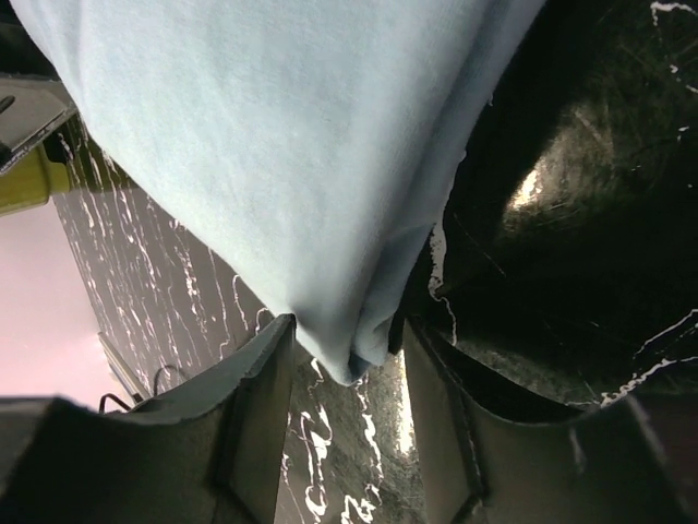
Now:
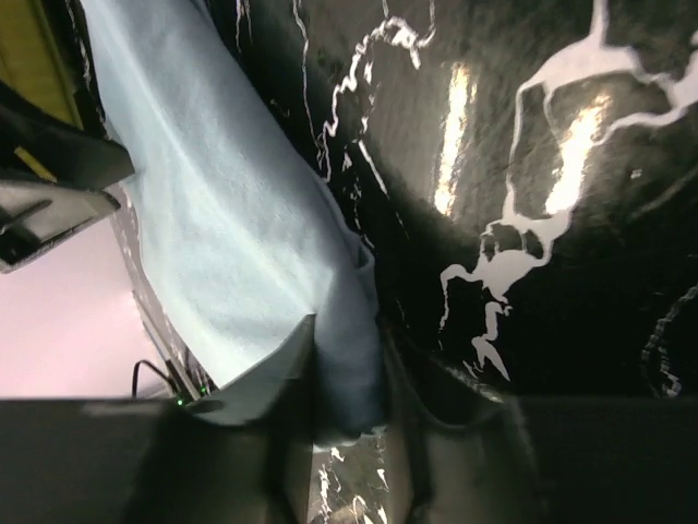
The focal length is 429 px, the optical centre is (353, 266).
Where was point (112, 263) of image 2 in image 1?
[78, 304]
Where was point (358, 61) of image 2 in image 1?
out of view
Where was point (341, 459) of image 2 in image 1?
hidden
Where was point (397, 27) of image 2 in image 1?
out of view
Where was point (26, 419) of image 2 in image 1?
on the gripper
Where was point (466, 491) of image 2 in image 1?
on the gripper
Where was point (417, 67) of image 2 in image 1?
out of view
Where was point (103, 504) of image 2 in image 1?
on the gripper
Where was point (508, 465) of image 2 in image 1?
on the gripper
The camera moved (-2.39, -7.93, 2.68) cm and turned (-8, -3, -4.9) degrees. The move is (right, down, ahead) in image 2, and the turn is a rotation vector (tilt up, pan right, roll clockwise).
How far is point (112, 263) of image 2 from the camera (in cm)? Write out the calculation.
Match in image 1: (78, 304)
Lens distortion: small
Corrected for the turn = (78, 304) rotated by (8, 3, 4.9) degrees = (109, 222)
Disparity in y = 222 - 263 = -41 px
Pixels from centre = 222 - 266 = -44 px
Depth = (focal length × move down - pixels from centre × move ahead) / disparity = (429 × (-7.93) - (-44) × 2.68) / (-41) = (-3401.97 - (-117.92)) / (-41) = -3284.05 / (-41) = 80.1 cm
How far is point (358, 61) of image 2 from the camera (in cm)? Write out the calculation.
Match in image 1: out of view, so can't triangulate
Estimated depth ≈ 11.5 cm
